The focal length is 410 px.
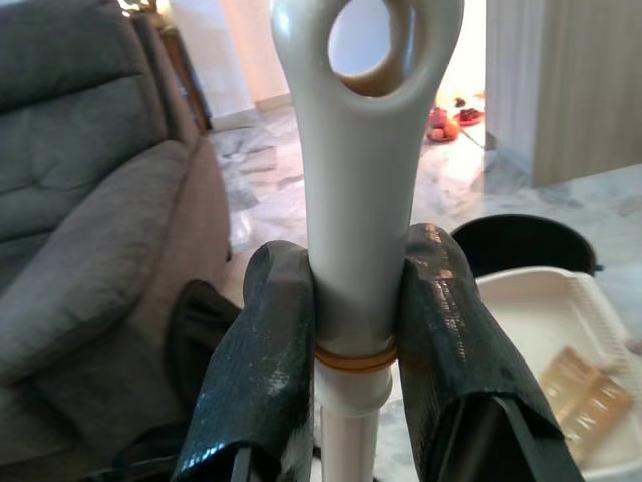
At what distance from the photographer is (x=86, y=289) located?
24.87 inches

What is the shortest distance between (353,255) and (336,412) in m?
0.051

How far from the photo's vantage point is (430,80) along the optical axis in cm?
6.4

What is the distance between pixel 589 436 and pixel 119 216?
87.6 centimetres

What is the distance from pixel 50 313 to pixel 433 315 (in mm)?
701

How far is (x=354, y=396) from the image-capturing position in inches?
3.96

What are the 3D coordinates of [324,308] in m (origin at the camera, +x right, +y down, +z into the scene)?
(0.000, 0.014, 0.085)

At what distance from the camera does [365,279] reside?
80 millimetres

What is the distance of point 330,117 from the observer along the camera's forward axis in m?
0.063

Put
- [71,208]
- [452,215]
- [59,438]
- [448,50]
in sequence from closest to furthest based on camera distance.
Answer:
[448,50] < [59,438] < [71,208] < [452,215]

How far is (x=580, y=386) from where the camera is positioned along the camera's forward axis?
55.6 centimetres

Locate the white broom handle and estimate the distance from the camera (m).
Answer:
(363, 151), 0.065 m

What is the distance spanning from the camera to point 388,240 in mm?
77

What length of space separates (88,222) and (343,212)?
0.920 m

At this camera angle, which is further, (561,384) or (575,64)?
(575,64)

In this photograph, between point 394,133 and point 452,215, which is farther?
point 452,215

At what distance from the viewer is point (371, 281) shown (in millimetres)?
80

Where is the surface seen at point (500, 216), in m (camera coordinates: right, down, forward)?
(0.398, -0.053, 0.936)
